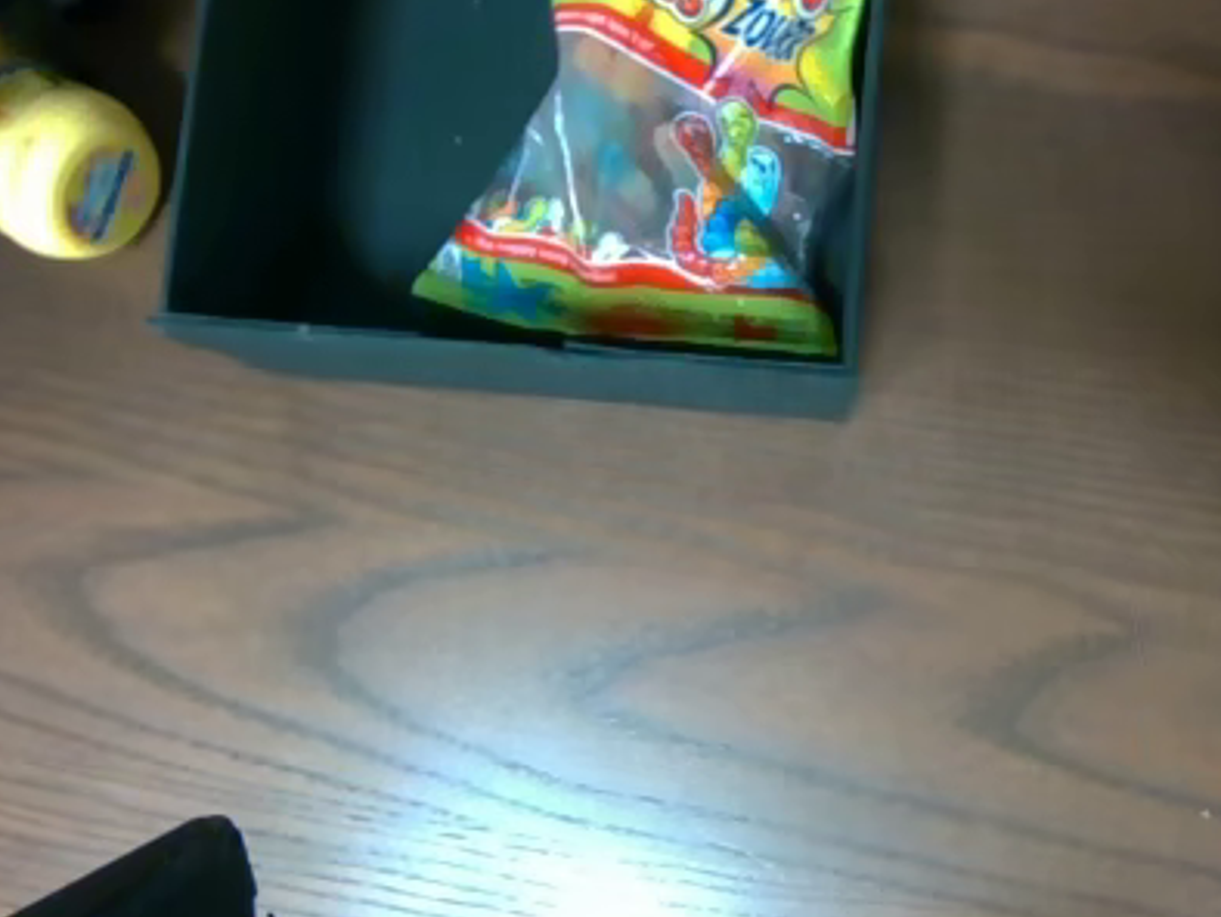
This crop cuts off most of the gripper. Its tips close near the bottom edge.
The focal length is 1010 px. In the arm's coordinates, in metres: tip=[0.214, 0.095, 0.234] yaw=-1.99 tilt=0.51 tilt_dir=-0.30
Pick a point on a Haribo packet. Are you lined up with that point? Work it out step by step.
Haribo packet: at (633, 236)
Going straight down, the gripper lands at: (776, 688)
Error right in the image ≈ -0.044 m
Error up in the image ≈ 0.140 m
Image right, in the arm's axes = (cos(yaw), sin(yaw)) = (cos(-1.99), sin(-1.99)) = (-0.407, -0.913)
Image up, in the arm's axes = (-sin(yaw), cos(yaw)) = (0.913, -0.407)
Move = error right × image right + error up × image up = -0.044 × (-0.407, -0.913) + 0.140 × (0.913, -0.407) = (0.146, -0.017) m
Target = tip + move = (0.214, 0.095) + (0.146, -0.017) = (0.360, 0.078) m
Length of the move = √(0.146² + (-0.017)²) = 0.147 m
Lined up (within 0.02 m)? 0.147 ≥ 0.02, so no
